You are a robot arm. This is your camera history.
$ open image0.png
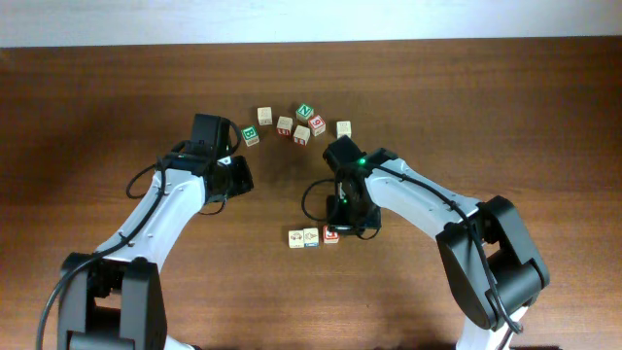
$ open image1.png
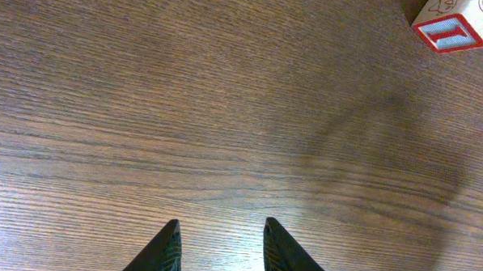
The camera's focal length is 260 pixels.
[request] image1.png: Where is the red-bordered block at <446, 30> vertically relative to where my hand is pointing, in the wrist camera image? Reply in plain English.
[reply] The gripper's vertical error to the red-bordered block at <446, 30>, expressed in its own frame, is 0.063 meters up.
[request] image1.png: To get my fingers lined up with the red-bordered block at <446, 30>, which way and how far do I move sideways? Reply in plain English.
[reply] Seen from the wrist camera, the red-bordered block at <446, 30> is offset from the fingertips by 0.134 meters to the right.
